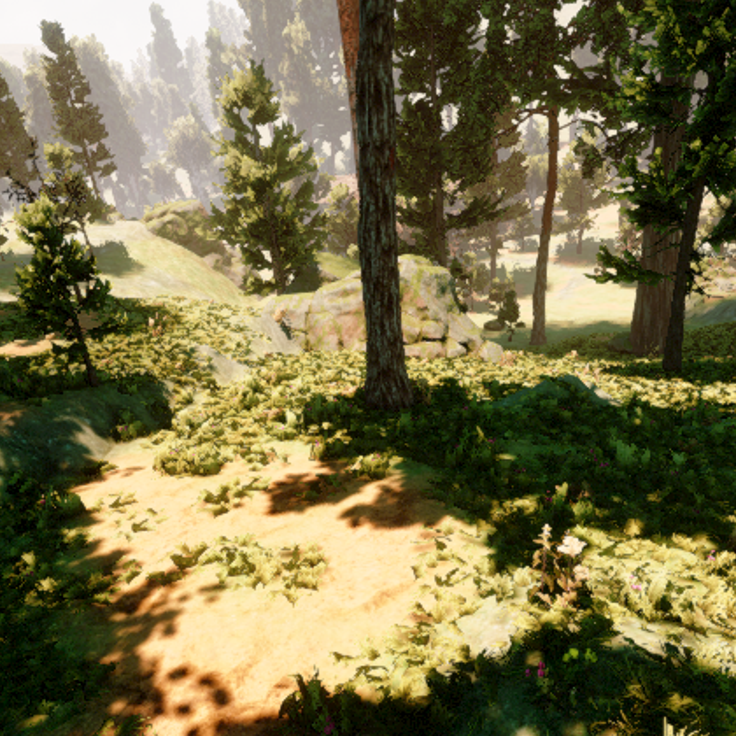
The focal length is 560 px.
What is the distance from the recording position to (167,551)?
6901mm

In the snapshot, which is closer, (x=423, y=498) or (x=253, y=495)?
(x=423, y=498)

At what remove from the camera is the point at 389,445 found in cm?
935

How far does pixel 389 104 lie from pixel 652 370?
1276 cm

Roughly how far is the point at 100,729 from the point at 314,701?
186cm

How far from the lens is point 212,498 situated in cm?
810

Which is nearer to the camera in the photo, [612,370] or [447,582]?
[447,582]

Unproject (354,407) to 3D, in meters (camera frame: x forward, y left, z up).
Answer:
(11.28, 0.30, -0.84)

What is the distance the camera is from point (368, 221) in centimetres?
1072

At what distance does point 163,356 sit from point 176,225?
43.9m

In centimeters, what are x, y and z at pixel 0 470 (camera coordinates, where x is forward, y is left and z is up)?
(876, 611, -171)

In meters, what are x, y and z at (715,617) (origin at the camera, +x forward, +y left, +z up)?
(4.58, -2.83, -2.06)

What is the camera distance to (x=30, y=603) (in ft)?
19.4

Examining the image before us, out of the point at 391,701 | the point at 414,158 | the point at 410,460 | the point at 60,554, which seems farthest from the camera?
the point at 414,158

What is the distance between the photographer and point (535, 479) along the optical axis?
7.99 metres

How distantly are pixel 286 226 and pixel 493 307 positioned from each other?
31331 millimetres

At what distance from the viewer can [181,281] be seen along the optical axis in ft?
162

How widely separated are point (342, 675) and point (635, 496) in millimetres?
4552

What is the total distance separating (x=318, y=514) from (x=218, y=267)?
52.7 metres

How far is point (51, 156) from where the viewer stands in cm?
4317

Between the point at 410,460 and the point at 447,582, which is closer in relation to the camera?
the point at 447,582

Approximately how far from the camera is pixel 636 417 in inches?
429

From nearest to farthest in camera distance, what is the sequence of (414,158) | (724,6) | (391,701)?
1. (391,701)
2. (724,6)
3. (414,158)
